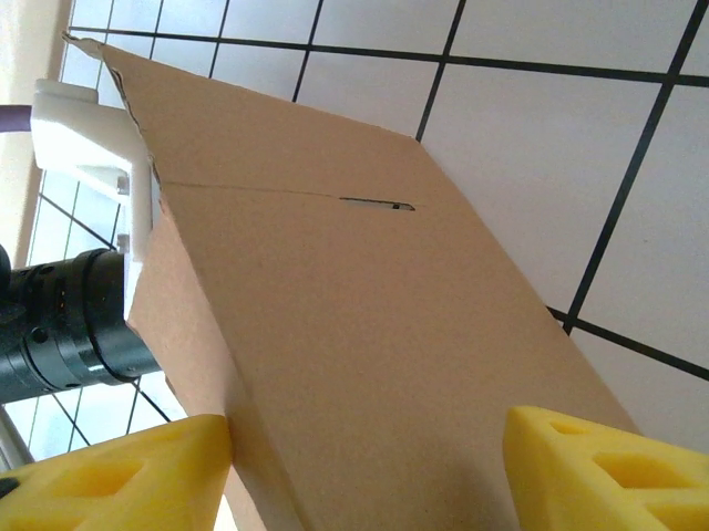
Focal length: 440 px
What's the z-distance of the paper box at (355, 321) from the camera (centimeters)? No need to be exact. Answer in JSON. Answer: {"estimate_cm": 11}
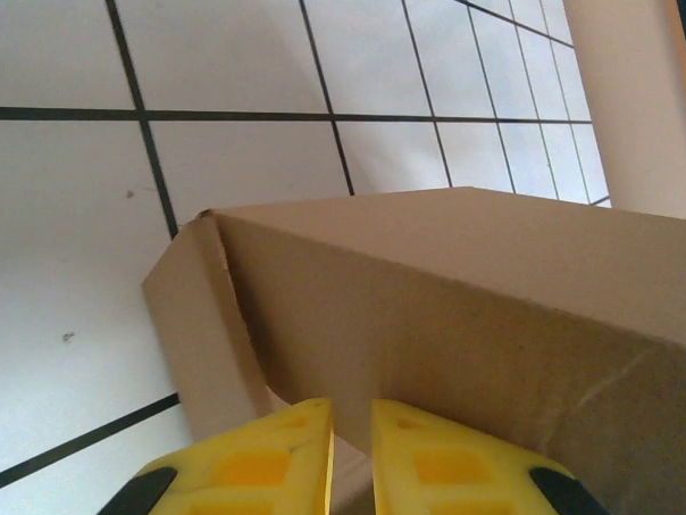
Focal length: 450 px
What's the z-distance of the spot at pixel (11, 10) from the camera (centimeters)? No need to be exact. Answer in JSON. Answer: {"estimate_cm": 14}
